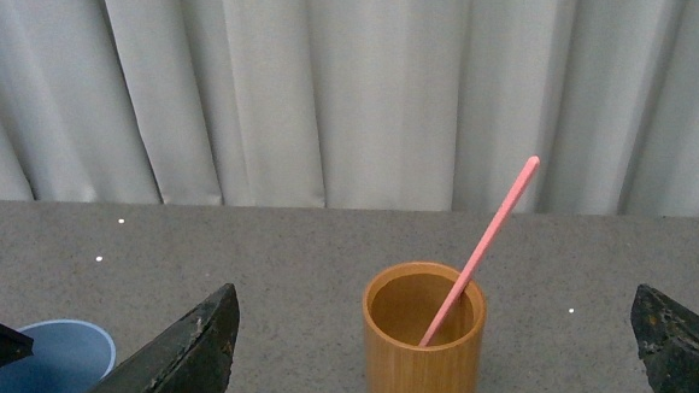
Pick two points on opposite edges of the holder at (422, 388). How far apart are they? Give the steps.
Real size: about 7.2 cm
Opposite edges: (366, 365), (477, 365)
Size in pixels = 477 - 366 = 111 px
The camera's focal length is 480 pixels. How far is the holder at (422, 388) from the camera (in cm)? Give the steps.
Depth = focal length * real size / size in pixels = 480 * 7.2 / 111 = 31.1 cm
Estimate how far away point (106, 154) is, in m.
0.615
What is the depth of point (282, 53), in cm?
53.1
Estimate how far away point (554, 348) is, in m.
0.441
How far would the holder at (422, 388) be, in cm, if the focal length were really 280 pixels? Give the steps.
Depth = focal length * real size / size in pixels = 280 * 7.2 / 111 = 18.2 cm
